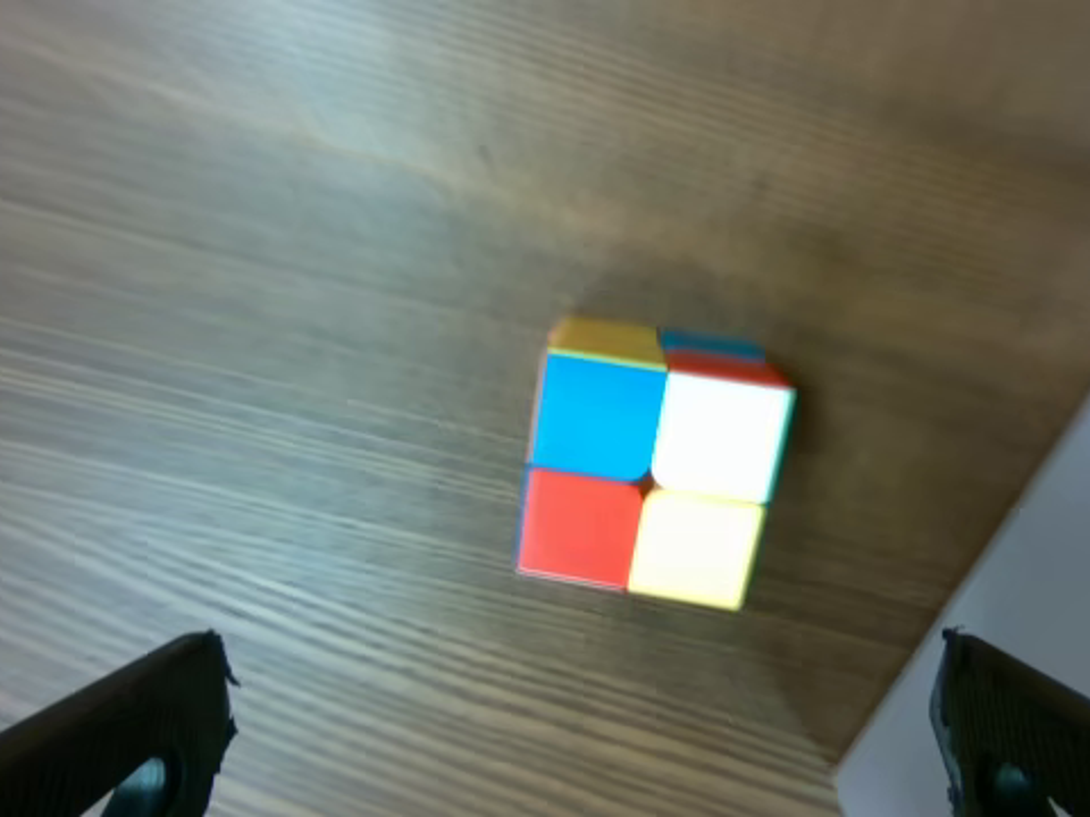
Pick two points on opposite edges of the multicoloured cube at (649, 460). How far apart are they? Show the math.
Actual size ≈ 5.0 cm
Opposite edges: (531, 440), (773, 481)
Size in the image = √((773 − 531)² + (481 − 440)²) = 245 px
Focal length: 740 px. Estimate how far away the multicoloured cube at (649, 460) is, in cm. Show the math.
Depth = focal length × actual size / size in the image = 740 × 5.0 / 245 = 15.1 cm
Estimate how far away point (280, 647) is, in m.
0.229
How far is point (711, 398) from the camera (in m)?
0.146
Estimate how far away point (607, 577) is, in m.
0.158
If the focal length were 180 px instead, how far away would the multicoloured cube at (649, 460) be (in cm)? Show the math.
Depth = focal length × actual size / size in the image = 180 × 5.0 / 245 = 3.7 cm
